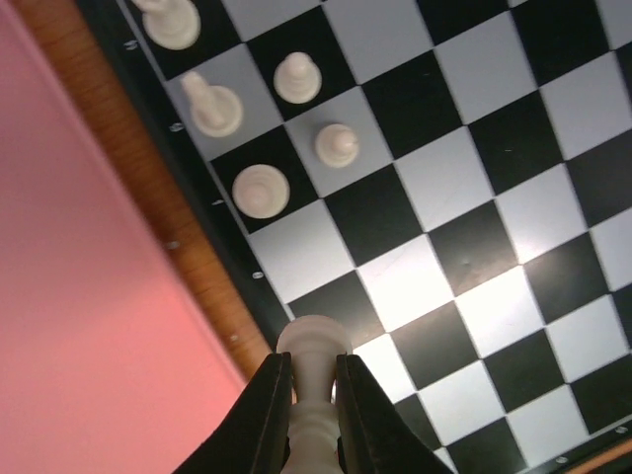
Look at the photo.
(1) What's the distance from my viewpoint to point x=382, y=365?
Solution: About 16.4 centimeters.
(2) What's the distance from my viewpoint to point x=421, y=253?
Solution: About 15.7 centimeters.
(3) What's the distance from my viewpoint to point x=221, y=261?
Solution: About 15.2 centimeters.
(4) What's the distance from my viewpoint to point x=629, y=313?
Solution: About 17.0 centimeters.
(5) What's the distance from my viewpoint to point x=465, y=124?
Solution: About 14.9 centimeters.
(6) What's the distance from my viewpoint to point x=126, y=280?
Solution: About 16.3 centimeters.
